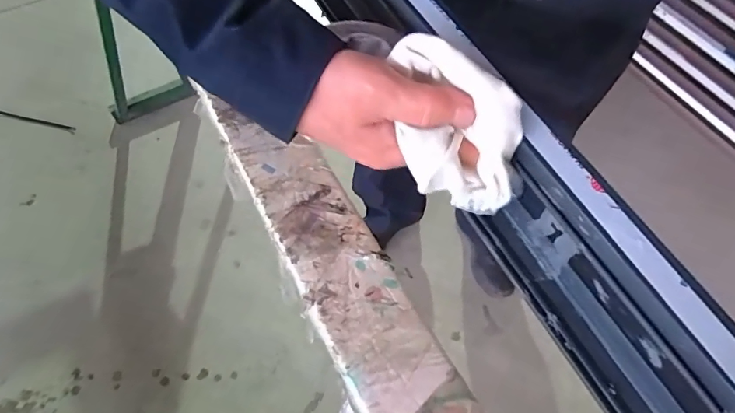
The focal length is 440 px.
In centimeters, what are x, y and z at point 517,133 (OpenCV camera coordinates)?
(8.2, -4.1, 24.9)

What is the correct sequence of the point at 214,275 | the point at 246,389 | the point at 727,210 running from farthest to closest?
the point at 727,210
the point at 214,275
the point at 246,389

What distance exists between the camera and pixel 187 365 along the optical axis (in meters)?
1.022

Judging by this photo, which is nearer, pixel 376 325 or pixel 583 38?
pixel 376 325

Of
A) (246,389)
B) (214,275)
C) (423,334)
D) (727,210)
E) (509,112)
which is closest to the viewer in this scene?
(509,112)

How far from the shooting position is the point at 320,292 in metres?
0.290

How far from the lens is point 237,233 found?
45.52 inches

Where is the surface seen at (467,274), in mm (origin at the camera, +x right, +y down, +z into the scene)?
(251, 170, 1138)

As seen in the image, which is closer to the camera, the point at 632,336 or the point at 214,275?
the point at 632,336

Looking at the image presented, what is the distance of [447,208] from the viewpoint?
1156mm

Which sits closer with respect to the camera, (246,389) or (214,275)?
(246,389)

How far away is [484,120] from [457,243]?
926 mm

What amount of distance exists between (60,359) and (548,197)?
119.8 cm

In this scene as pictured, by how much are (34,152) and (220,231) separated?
0.697 meters

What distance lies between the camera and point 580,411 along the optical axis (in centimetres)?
105.8

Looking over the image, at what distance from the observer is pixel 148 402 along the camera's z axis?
3.213 feet

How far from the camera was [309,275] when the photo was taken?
0.972 feet

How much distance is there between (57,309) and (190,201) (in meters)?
0.440

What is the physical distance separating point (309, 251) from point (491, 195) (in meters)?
0.124

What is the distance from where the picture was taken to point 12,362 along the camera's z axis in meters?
1.010

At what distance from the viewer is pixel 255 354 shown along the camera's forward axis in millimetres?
1035

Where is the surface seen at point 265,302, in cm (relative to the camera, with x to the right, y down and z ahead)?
(-25.5, 23.7, 108.5)

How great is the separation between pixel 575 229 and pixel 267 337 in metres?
0.925
